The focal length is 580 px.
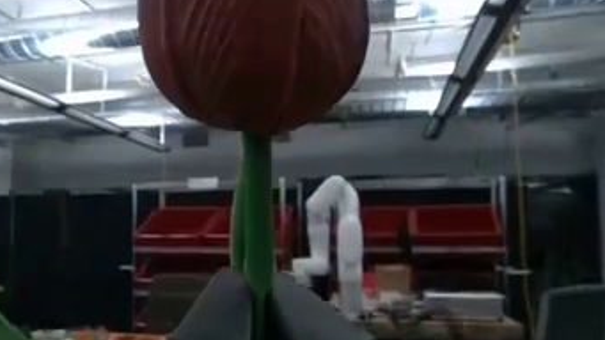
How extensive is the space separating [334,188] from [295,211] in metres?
1.448

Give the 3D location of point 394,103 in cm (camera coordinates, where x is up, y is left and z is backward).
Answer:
(53.7, -72.6, -490.1)

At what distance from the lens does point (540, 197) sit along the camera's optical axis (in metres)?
5.167

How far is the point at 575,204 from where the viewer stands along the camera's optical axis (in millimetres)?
5162

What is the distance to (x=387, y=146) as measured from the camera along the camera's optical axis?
513.8 centimetres

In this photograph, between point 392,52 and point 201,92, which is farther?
point 392,52

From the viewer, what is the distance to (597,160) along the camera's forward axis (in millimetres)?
5230

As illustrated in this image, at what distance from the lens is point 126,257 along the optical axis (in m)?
4.176

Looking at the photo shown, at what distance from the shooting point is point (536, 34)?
414.4 centimetres

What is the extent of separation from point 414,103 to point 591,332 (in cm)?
258.3

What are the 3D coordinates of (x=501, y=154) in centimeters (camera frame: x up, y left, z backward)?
(11.8, -165.2, -519.8)

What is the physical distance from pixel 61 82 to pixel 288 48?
492.8cm

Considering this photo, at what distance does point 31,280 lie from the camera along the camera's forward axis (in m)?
4.196

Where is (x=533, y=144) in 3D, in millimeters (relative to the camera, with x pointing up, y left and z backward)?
(208, -1923, -5246)

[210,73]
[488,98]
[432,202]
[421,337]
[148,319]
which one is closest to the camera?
[210,73]

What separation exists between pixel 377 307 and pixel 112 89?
10.331ft

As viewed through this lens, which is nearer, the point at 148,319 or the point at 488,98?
the point at 148,319

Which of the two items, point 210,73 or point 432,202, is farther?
point 432,202

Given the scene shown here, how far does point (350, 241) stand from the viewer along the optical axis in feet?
7.861

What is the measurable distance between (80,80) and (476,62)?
3056 mm

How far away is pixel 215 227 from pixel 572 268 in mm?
3074

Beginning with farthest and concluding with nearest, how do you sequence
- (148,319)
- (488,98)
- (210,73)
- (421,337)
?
(488,98) > (148,319) > (421,337) > (210,73)

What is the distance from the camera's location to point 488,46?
3.108 m
